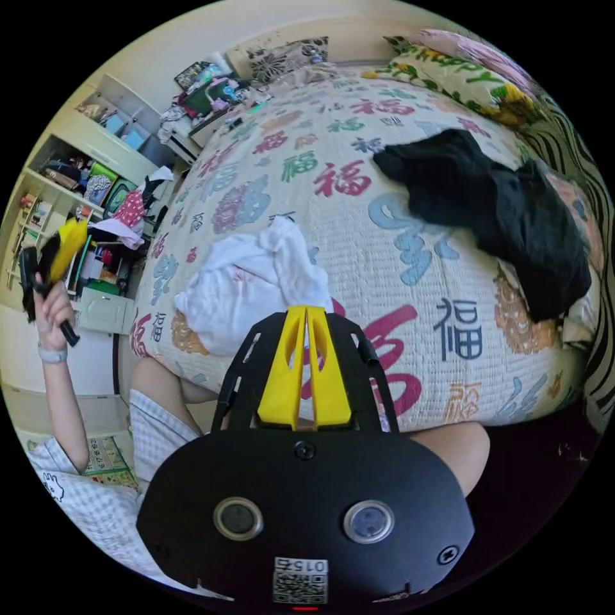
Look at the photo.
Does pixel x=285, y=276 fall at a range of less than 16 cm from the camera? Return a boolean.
false

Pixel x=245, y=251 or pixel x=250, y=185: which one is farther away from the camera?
The more distant is pixel x=250, y=185.

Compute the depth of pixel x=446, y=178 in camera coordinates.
Depth: 19 cm.

